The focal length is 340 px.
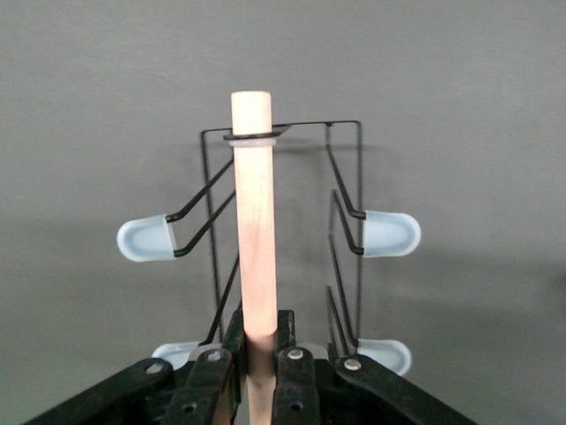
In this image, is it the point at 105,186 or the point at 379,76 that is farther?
the point at 105,186

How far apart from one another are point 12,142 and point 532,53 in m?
0.53

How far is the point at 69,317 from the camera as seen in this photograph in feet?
1.26

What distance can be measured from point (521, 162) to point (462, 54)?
0.12 metres

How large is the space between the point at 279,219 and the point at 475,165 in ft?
0.68

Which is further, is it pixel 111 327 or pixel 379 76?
pixel 111 327

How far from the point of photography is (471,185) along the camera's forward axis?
0.35 metres

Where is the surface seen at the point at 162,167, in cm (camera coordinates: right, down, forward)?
(-12.7, -5.0, 35.3)

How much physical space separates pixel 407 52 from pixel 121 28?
278 millimetres

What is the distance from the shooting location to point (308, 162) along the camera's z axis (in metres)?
0.35

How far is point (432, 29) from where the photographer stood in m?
0.33

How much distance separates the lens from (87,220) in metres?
0.36

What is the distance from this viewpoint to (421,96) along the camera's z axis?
1.108ft

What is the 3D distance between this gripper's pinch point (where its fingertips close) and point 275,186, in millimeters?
209

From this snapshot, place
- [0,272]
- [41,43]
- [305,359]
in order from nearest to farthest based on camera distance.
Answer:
[305,359] → [41,43] → [0,272]

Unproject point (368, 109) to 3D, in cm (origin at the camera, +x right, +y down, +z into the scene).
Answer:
(8.2, -10.6, 34.1)

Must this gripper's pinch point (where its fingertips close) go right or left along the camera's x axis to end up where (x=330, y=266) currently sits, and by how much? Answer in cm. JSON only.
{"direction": "right", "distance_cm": 5.8}

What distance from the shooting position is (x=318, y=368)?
118 mm

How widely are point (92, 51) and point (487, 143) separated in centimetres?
40.4

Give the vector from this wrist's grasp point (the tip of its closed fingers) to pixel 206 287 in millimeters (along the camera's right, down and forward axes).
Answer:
(-77, 16, 213)

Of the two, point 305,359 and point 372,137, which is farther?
point 372,137

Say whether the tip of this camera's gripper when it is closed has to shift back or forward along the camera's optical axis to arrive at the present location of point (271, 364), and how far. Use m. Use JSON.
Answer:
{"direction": "back", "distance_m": 0.029}

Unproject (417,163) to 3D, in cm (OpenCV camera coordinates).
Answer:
(13.5, -5.4, 35.0)

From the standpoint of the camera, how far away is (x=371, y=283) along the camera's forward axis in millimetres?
373

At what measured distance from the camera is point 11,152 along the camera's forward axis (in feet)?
1.15

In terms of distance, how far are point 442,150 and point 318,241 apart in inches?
6.15

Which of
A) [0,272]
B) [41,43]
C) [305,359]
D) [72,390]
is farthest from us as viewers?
[72,390]
